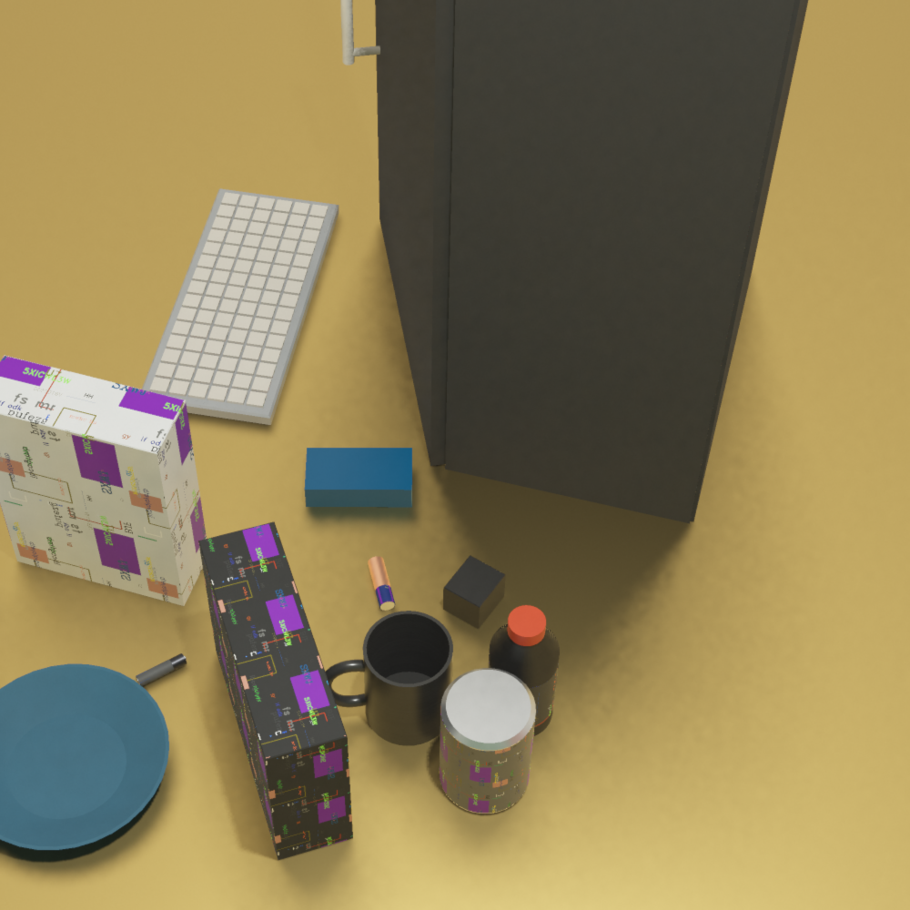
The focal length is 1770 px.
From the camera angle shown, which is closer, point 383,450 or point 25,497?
point 25,497

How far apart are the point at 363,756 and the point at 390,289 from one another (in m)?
0.540

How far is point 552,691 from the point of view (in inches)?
56.85

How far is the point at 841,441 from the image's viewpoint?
168.6 cm

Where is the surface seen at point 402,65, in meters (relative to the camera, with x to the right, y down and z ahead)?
(-0.044, -0.330, 1.492)

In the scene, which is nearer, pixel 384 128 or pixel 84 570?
pixel 84 570

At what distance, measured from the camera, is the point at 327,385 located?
1.720 metres

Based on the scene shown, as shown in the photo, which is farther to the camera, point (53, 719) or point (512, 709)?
point (53, 719)

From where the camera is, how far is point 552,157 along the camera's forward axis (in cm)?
133.2

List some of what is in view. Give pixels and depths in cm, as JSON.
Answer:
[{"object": "box", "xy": [99, 480], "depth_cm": 144.2}]

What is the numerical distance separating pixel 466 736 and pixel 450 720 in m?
0.019

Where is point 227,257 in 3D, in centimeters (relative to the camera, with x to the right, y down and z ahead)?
(-23.3, -20.3, 180.8)

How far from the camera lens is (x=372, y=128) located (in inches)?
77.18

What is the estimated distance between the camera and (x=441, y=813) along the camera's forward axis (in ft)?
4.693

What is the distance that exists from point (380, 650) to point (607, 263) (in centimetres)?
36.9

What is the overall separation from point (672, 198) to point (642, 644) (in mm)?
413

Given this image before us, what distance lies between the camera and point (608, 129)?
129.8 centimetres

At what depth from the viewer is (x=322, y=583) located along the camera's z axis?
1572 mm
